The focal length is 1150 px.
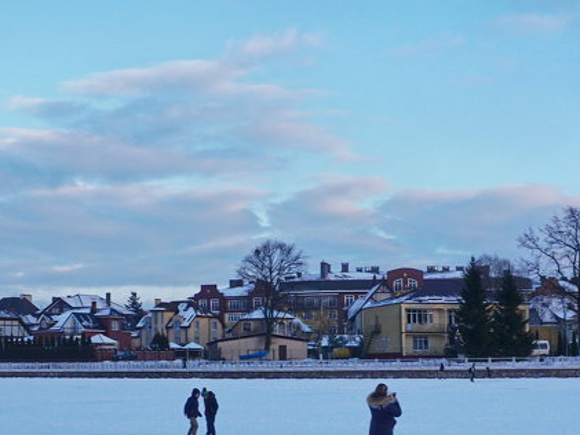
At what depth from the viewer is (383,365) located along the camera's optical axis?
6543 cm

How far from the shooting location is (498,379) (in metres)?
60.1

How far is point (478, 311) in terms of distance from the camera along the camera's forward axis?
73.6m

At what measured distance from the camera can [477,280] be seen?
242 feet

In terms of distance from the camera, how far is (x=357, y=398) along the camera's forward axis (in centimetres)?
4423

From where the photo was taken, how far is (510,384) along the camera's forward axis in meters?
53.7

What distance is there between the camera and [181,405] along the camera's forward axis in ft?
136

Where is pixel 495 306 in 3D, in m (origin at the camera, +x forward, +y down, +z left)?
(76.49, 5.94, -13.63)

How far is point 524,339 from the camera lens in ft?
241

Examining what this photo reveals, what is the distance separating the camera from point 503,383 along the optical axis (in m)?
55.4

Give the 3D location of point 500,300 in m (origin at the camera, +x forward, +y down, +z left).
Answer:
(76.30, 5.56, -13.97)
